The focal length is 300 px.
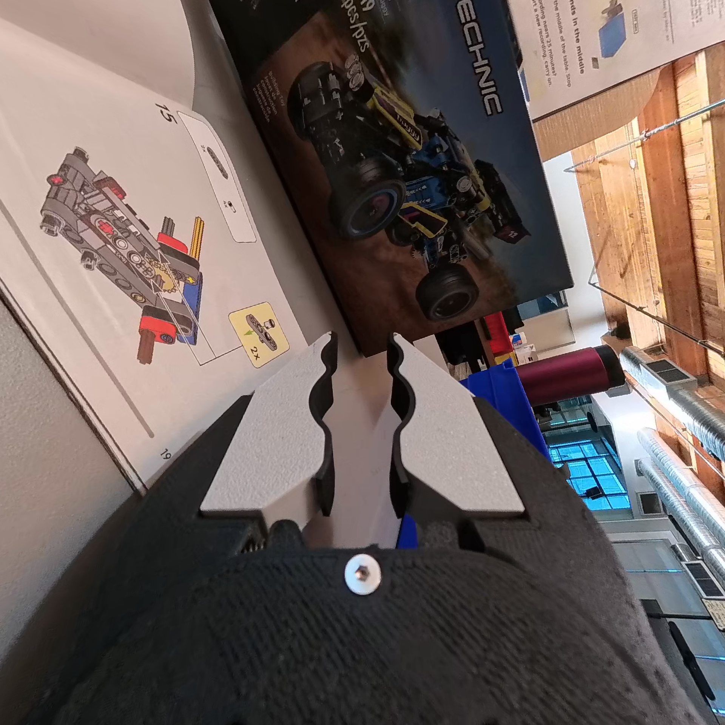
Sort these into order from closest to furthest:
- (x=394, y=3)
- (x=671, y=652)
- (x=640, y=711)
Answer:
(x=640, y=711)
(x=394, y=3)
(x=671, y=652)

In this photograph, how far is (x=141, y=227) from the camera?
10.2 cm

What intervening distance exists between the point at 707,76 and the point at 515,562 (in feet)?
15.68

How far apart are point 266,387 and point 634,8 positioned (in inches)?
16.84

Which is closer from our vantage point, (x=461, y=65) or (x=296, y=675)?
(x=296, y=675)

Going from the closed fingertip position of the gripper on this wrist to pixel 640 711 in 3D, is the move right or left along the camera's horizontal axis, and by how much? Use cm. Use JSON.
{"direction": "right", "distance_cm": 3.4}

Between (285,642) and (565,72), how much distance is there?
1.316 ft

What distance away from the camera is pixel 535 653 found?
42 mm

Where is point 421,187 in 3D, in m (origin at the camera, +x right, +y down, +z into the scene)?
(0.035, -0.102, 0.178)

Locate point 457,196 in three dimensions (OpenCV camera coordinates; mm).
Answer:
(55, -95, 175)

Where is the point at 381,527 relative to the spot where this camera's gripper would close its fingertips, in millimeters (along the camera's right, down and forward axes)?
(11, 116, 34)

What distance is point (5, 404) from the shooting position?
0.214 ft

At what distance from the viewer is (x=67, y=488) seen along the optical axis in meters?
0.07

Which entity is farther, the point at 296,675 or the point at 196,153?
the point at 196,153

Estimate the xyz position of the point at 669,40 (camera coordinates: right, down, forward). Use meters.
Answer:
(0.267, -0.280, 0.264)

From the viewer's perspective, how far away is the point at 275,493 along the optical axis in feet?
0.21

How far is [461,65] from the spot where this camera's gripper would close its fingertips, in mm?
145

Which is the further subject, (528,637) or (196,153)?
(196,153)

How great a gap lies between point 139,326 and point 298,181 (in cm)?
15.2

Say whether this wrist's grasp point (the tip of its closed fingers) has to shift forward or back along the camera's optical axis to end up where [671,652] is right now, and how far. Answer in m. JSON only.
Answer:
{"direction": "forward", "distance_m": 3.793}

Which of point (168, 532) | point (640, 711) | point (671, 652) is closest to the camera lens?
point (640, 711)

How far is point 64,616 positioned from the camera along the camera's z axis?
0.208ft

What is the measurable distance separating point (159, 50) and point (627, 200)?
6.71 metres

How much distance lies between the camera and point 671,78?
11.115 feet

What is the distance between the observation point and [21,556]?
0.06 meters

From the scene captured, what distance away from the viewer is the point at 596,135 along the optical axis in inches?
10.83

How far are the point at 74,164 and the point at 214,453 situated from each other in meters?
0.09
